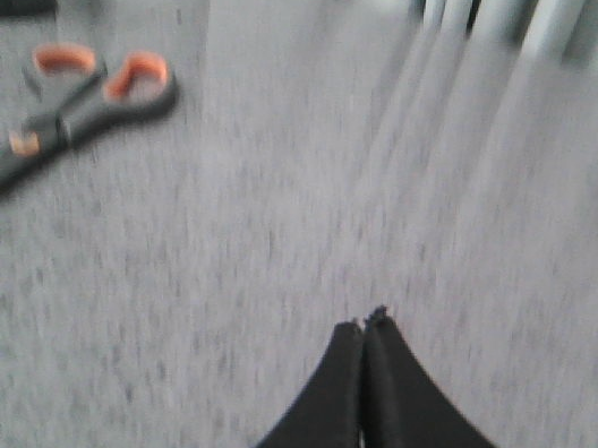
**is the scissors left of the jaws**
yes

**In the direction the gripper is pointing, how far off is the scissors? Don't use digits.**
nineteen centimetres

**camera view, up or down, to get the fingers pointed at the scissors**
up

